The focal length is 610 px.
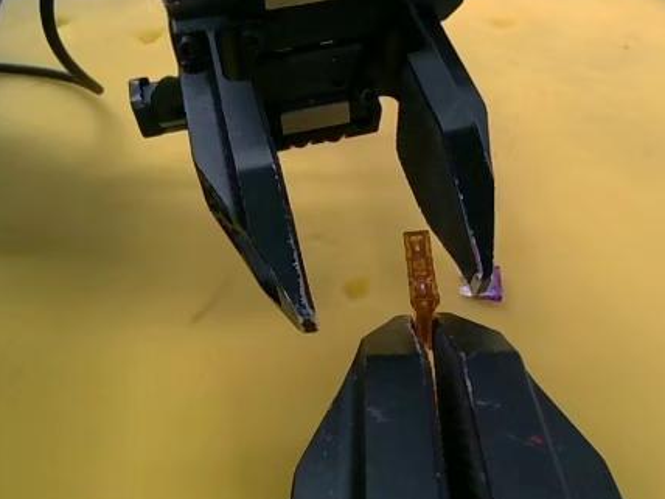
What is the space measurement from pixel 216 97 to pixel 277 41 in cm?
2.5

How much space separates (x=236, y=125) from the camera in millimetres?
142

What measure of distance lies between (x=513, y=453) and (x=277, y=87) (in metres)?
0.131

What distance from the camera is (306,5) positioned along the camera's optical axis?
0.155m

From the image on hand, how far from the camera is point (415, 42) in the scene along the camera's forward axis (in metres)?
0.163

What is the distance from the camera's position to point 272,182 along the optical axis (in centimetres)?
13.5

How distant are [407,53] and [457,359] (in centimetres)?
10.9

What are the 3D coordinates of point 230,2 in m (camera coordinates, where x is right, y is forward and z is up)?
(-0.024, 0.149, 0.058)

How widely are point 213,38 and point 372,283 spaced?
0.442ft

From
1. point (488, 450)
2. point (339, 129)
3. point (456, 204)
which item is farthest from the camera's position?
point (339, 129)

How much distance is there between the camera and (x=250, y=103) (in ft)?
0.477

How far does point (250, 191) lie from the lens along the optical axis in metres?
0.134

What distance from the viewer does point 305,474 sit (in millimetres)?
67

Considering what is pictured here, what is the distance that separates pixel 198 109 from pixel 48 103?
0.236m

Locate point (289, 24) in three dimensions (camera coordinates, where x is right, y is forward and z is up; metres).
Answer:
(-0.010, 0.158, 0.056)

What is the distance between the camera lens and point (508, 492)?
5.9 cm

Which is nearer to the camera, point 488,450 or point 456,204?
point 488,450

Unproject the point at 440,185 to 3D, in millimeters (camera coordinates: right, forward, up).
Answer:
(28, 159, 16)

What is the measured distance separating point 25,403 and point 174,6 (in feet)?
0.478

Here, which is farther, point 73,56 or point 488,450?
point 73,56

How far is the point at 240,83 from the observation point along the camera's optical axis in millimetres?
149

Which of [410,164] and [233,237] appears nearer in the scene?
[233,237]

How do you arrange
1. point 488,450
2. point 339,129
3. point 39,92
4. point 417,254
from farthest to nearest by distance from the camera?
point 39,92
point 339,129
point 417,254
point 488,450
